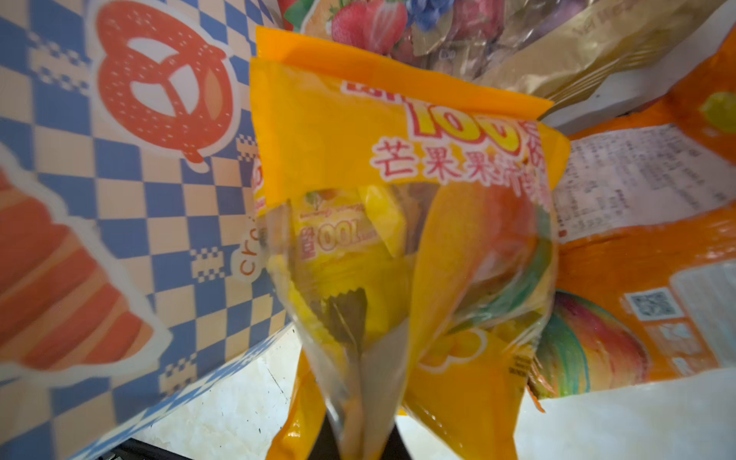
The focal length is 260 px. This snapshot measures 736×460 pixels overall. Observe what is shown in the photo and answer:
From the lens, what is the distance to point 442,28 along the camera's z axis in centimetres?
13.6

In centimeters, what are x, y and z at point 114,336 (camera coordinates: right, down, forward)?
(-6.7, 3.1, 7.1)

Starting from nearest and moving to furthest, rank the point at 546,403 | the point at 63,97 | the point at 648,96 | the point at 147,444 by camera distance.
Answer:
the point at 63,97
the point at 648,96
the point at 546,403
the point at 147,444

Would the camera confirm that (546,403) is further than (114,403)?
Yes

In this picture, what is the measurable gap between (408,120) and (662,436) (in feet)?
0.636

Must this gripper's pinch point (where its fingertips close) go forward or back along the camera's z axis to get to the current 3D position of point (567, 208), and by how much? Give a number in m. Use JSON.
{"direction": "forward", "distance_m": 0.027}

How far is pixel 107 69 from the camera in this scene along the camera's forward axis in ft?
0.245

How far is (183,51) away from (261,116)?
57 mm

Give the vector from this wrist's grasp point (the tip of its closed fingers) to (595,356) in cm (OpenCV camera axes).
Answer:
(10.0, 0.4, 1.3)

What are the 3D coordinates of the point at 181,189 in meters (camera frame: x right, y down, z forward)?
(-0.060, -0.009, 0.088)

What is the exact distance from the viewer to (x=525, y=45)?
12.6 cm

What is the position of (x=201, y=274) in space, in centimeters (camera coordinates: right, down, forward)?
(-5.6, 1.9, 9.2)

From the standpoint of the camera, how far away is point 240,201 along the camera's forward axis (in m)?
0.107

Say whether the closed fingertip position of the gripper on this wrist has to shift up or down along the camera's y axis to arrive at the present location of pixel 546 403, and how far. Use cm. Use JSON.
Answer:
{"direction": "down", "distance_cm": 5.0}

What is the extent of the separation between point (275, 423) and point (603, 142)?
312 millimetres

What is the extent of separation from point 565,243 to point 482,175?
7.3cm

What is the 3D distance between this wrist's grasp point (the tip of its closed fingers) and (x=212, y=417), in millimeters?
290

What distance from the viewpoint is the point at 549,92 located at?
0.127m

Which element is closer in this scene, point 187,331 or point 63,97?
point 63,97

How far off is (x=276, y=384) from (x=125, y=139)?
236 millimetres

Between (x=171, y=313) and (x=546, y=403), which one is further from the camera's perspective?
(x=546, y=403)

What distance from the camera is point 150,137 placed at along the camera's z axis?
82 mm

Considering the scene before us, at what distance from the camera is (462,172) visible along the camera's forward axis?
7.7cm

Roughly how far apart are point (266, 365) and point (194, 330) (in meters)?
0.187

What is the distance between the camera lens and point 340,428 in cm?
6.1

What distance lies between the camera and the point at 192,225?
90 mm

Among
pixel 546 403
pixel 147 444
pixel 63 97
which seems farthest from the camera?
pixel 147 444
